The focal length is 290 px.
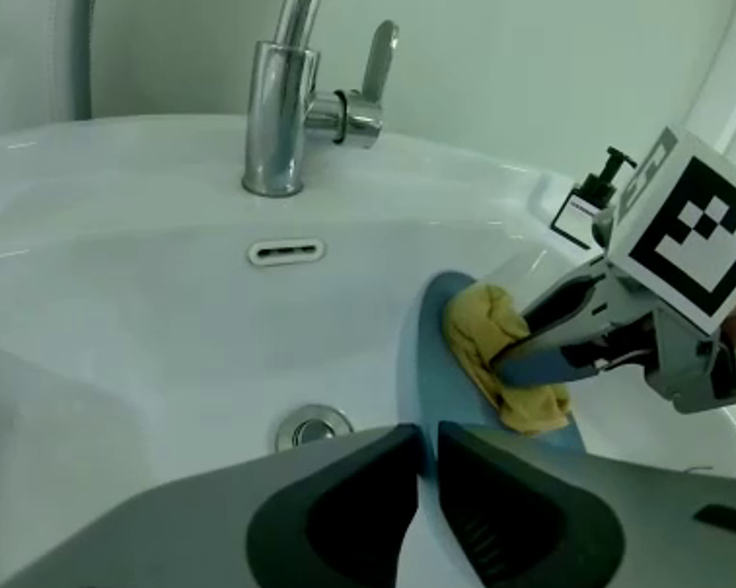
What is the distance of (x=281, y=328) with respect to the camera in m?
0.24

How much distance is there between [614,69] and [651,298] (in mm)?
735

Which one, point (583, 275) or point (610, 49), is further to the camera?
point (610, 49)

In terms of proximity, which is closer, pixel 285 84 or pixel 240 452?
pixel 285 84

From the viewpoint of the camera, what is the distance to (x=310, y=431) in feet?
0.77

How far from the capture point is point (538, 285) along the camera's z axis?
12.41 inches

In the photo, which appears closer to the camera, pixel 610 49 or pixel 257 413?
pixel 257 413

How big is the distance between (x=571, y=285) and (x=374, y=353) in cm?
18.7

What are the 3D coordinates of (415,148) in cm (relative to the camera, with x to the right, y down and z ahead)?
(4.8, -15.7, 29.2)

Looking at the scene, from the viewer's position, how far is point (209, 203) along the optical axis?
19.5 cm

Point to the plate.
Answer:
[433, 353]

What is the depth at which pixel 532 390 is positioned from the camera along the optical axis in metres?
0.18

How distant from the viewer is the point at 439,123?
0.42 m

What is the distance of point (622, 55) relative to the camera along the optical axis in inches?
15.45

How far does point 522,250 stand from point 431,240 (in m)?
0.13

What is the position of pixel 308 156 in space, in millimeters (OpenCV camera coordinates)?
(-54, -118, 243)

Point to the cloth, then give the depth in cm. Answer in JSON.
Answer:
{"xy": [487, 343], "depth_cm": 18.8}

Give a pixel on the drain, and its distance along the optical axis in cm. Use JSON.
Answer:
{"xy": [312, 429], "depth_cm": 23.7}

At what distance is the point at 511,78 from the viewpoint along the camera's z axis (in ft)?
1.31

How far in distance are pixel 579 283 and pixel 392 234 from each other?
14.9 centimetres
